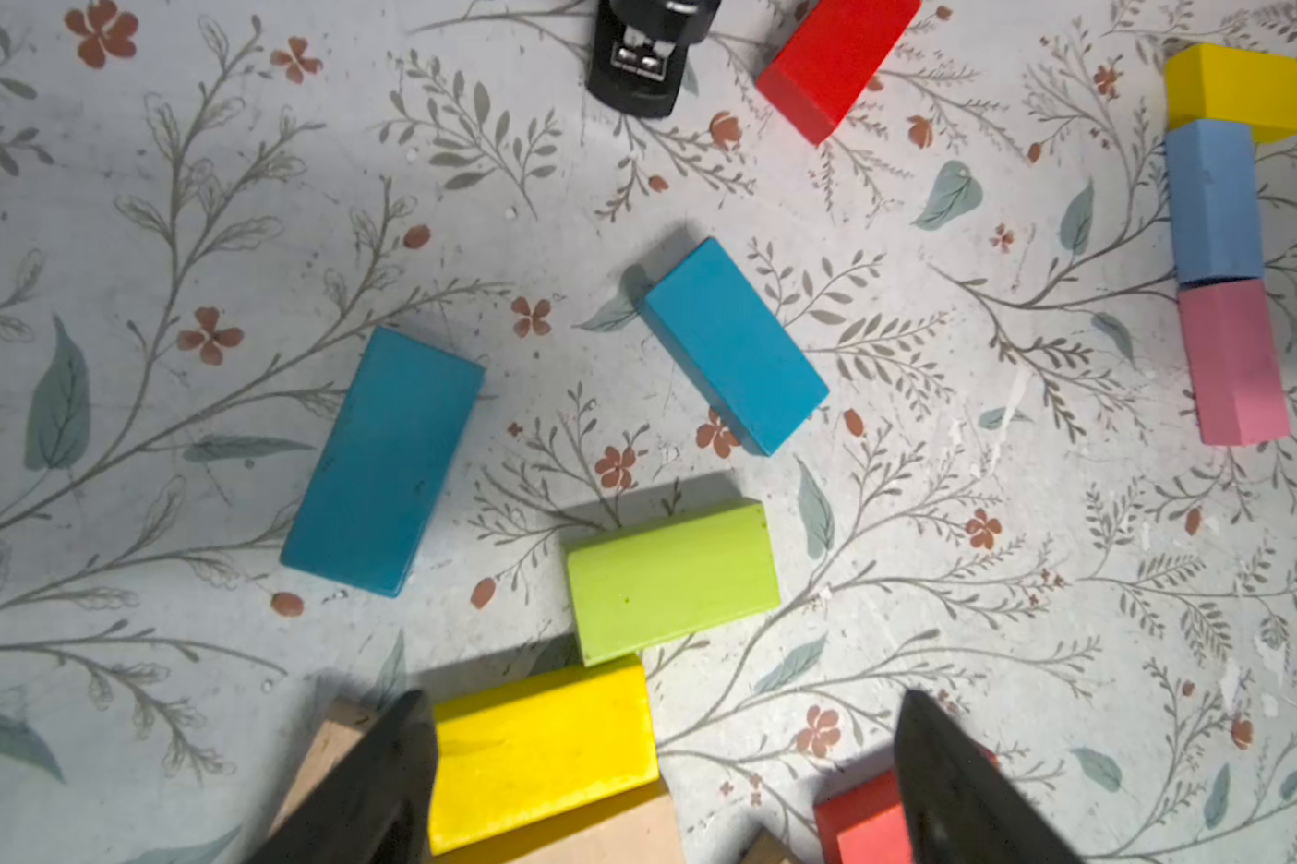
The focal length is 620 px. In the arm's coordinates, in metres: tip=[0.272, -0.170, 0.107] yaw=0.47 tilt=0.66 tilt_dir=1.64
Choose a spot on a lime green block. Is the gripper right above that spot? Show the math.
Lime green block: pixel (673, 577)
Going straight down, the gripper lands at: (580, 607)
Gap right in the image ≈ 0.027 m
Gap up in the image ≈ 0.007 m
Image right, in the arm's axes = (cos(yaw), sin(yaw)) = (cos(0.47), sin(0.47)) = (0.892, 0.453)
Image up, in the arm's axes = (-sin(yaw), cos(yaw)) = (-0.453, 0.892)
Move = gap right × image right + gap up × image up = 0.027 × (0.892, 0.453) + 0.007 × (-0.453, 0.892) = (0.021, 0.018) m
Goal = tip + move = (0.272, -0.170) + (0.021, 0.018) = (0.293, -0.152) m
Distance to move = √(0.021² + 0.018²) = 0.028 m
Lined up (within 0.02 m)? 0.028 ≥ 0.02, so no
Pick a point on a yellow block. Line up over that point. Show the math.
Yellow block: pixel (549, 743)
Going straight down, the gripper lands at: (580, 607)
Gap right in the image ≈ -0.007 m
Gap up in the image ≈ -0.032 m
Image right, in the arm's axes = (cos(yaw), sin(yaw)) = (cos(0.47), sin(0.47)) = (0.892, 0.453)
Image up, in the arm's axes = (-sin(yaw), cos(yaw)) = (-0.453, 0.892)
Move = gap right × image right + gap up × image up = -0.007 × (0.892, 0.453) + (-0.032) × (-0.453, 0.892) = (0.008, -0.032) m
Goal = tip + move = (0.272, -0.170) + (0.008, -0.032) = (0.280, -0.202) m
Distance to move = √(0.008² + (-0.032)²) = 0.033 m
Lined up before the move (within 0.02 m)? 0.033 ≥ 0.02, so no
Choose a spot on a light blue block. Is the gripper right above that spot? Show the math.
Light blue block: pixel (408, 404)
Going straight down, the gripper lands at: (580, 607)
Gap right in the image ≈ -0.045 m
Gap up in the image ≈ 0.051 m
Image right, in the arm's axes = (cos(yaw), sin(yaw)) = (cos(0.47), sin(0.47)) = (0.892, 0.453)
Image up, in the arm's axes = (-sin(yaw), cos(yaw)) = (-0.453, 0.892)
Move = gap right × image right + gap up × image up = -0.045 × (0.892, 0.453) + 0.051 × (-0.453, 0.892) = (-0.063, 0.025) m
Goal = tip + move = (0.272, -0.170) + (-0.063, 0.025) = (0.209, -0.145) m
Distance to move = √((-0.063)² + 0.025²) = 0.068 m
Lined up (within 0.02 m)? 0.068 ≥ 0.02, so no
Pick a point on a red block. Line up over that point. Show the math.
Red block: pixel (845, 39)
Going straight down, the gripper lands at: (580, 607)
Gap right in the image ≈ 0.086 m
Gap up in the image ≈ 0.166 m
Image right, in the arm's axes = (cos(yaw), sin(yaw)) = (cos(0.47), sin(0.47)) = (0.892, 0.453)
Image up, in the arm's axes = (-sin(yaw), cos(yaw)) = (-0.453, 0.892)
Move = gap right × image right + gap up × image up = 0.086 × (0.892, 0.453) + 0.166 × (-0.453, 0.892) = (0.002, 0.187) m
Goal = tip + move = (0.272, -0.170) + (0.002, 0.187) = (0.274, 0.017) m
Distance to move = √(0.002² + 0.187²) = 0.187 m
Lined up before the move (within 0.02 m)? 0.187 ≥ 0.02, so no
